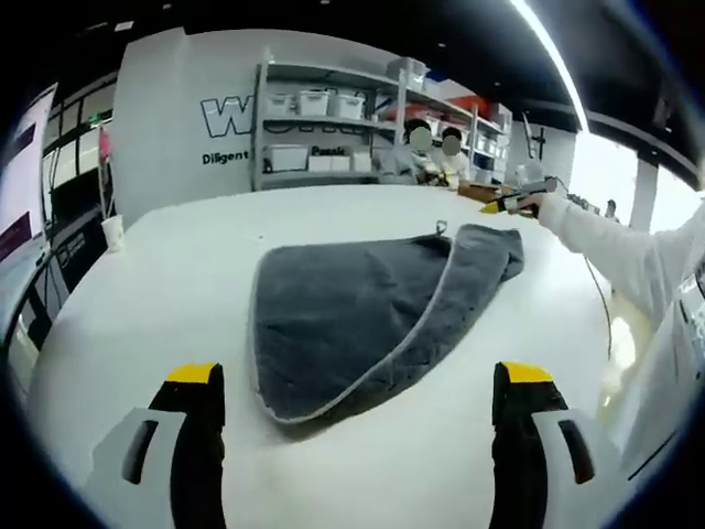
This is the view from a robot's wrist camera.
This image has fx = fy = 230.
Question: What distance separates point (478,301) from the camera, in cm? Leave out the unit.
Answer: 26.9

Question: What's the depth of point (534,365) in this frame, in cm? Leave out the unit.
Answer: 18.9

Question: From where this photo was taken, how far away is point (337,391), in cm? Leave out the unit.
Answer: 16.6

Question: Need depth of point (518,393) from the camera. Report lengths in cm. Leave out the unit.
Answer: 6.8

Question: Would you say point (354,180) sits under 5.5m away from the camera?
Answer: yes

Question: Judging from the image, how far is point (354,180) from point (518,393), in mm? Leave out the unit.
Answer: 3086

